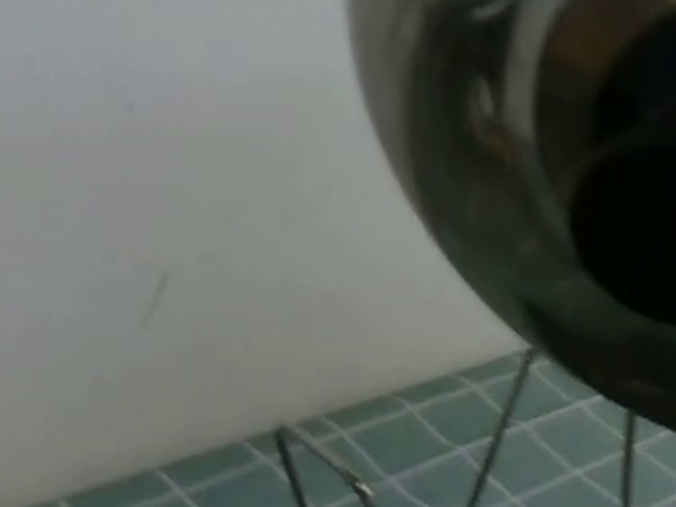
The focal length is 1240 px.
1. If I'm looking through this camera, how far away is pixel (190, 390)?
58.8 cm.
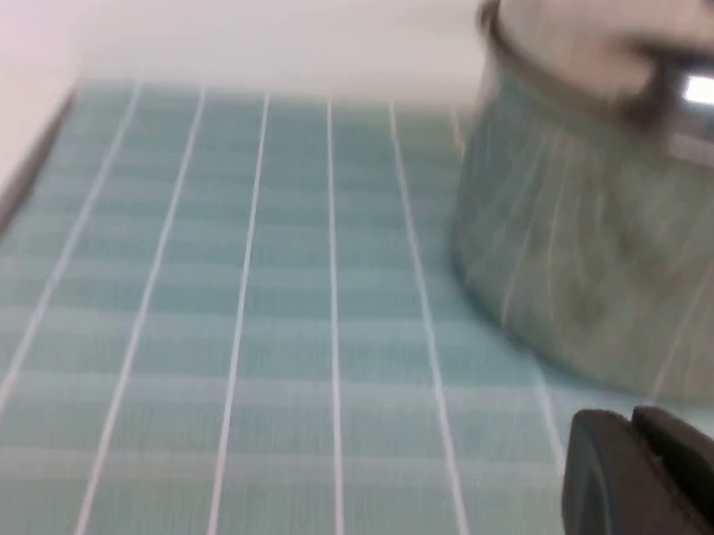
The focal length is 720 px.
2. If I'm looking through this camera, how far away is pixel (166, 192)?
47.5 cm.
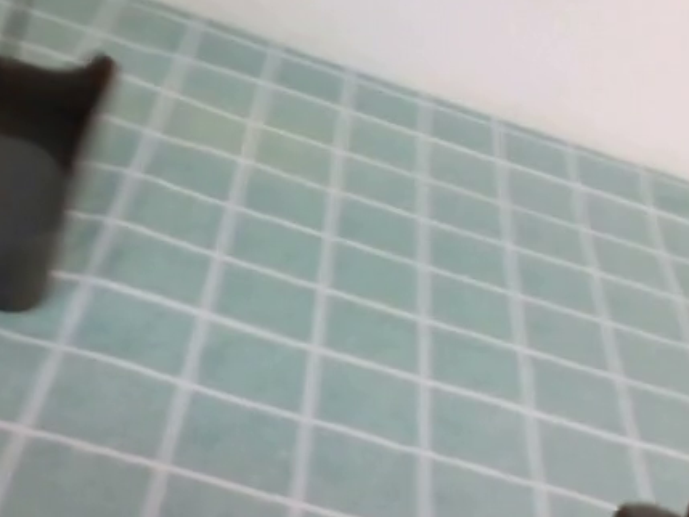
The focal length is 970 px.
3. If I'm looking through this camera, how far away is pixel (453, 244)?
48.7 cm.
